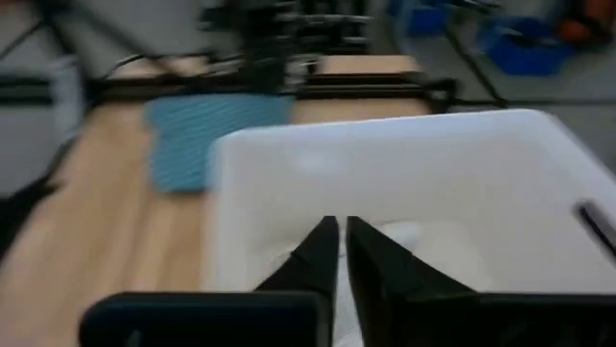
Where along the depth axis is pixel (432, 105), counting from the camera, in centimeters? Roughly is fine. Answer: 67 centimeters
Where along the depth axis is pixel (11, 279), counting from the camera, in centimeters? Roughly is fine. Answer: 42 centimeters
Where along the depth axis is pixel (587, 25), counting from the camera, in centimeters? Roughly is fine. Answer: 199 centimeters
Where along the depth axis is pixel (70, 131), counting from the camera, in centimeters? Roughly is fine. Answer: 59 centimeters
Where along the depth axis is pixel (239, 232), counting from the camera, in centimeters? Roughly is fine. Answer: 34 centimeters
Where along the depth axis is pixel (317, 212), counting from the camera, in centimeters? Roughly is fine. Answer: 42 centimeters
